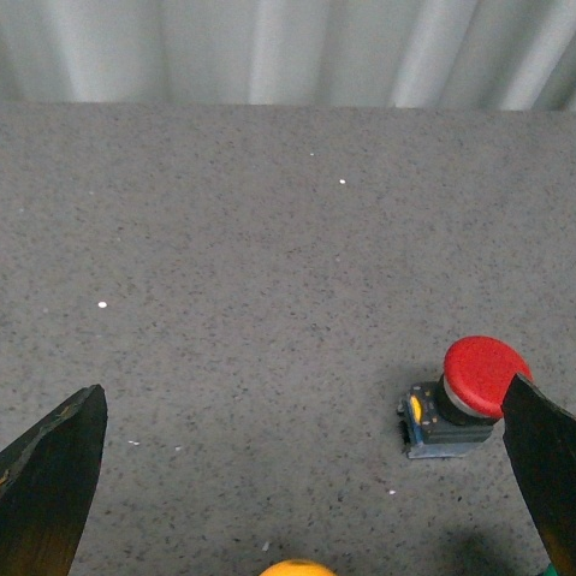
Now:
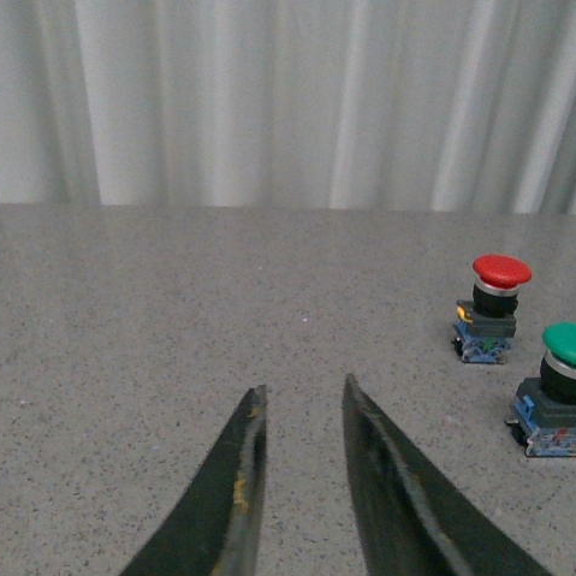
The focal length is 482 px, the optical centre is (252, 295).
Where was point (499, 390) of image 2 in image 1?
[453, 514]
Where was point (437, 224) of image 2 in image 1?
[396, 138]
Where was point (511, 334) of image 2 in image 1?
[480, 441]
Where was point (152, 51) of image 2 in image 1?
out of view
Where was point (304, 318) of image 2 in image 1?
[192, 369]
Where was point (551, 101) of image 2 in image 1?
out of view
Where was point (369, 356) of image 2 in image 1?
[280, 455]
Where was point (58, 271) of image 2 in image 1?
out of view
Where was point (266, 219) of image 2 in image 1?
[155, 132]
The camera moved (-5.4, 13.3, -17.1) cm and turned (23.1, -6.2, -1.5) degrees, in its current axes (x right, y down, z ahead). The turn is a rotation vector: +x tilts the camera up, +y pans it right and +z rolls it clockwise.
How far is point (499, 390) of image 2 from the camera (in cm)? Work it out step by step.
Match in image 1: (453, 514)
Lens distortion: small
Corrected for the turn = (453, 514) rotated by (-23.1, 6.2, 1.5) degrees = (596, 862)
Disparity in y = 862 − 390 = 472 px
Pixels from centre = 862 − 295 = 567 px
Depth = (focal length × move down − pixels from centre × move ahead) / disparity = (482 × 13.3 − 567 × (-17.1)) / 472 = (6410.6 − (-9695.7)) / 472 = 16106.3 / 472 = 34.1 cm
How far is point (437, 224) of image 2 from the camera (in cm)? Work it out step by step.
Match in image 1: (396, 138)
Lens distortion: small
Corrected for the turn = (396, 138) rotated by (-23.1, 6.2, 1.5) degrees = (449, 340)
Disparity in y = 340 − 224 = 116 px
Pixels from centre = 340 − 295 = 45 px
Depth = (focal length × move down − pixels from centre × move ahead) / disparity = (482 × 13.3 − 45 × (-17.1)) / 116 = (6410.6 − (-769.5)) / 116 = 7180.1 / 116 = 61.9 cm
